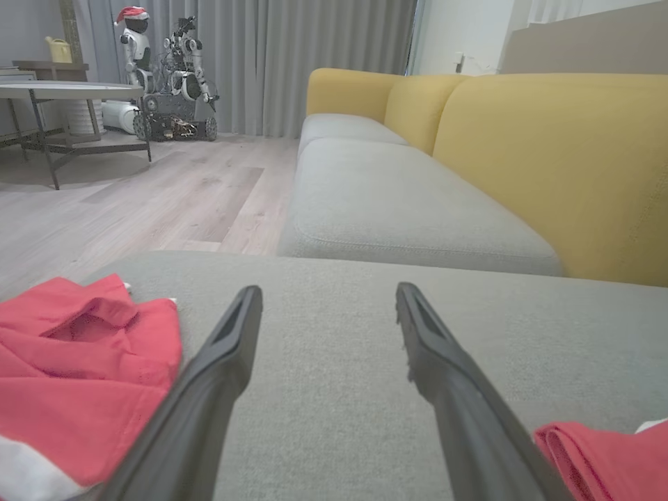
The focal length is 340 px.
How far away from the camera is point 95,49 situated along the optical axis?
3.245 meters

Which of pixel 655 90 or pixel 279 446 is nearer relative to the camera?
pixel 279 446

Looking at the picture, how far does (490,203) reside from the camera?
2.880 ft

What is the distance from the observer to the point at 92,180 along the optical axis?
5.951 ft

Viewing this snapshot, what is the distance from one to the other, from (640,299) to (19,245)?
5.411 feet

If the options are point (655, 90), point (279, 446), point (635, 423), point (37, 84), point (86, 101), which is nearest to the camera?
point (279, 446)

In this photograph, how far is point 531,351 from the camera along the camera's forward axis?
31.3 cm

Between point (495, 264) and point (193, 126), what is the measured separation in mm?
3063

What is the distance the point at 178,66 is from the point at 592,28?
3.046 metres

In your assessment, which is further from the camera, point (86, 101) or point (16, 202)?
point (86, 101)

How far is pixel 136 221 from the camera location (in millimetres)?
1388

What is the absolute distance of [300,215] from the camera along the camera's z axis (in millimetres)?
707

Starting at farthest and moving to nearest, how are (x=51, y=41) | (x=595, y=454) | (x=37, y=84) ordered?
(x=51, y=41), (x=37, y=84), (x=595, y=454)

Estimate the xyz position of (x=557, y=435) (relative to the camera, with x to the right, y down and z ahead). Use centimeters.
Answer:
(12.8, 10.6, 18.7)

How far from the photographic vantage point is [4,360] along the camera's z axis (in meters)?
0.201

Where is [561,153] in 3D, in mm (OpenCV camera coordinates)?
(510, -218, 769)

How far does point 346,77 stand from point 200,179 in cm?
145.9

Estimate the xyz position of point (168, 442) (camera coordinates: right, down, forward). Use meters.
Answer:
(-0.029, 0.034, 0.057)

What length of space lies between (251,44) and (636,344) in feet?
12.443

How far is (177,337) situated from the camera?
0.280 metres

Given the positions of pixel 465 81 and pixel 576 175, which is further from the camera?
pixel 465 81

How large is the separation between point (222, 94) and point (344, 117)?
5.473 feet

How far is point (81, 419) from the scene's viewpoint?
0.186 m
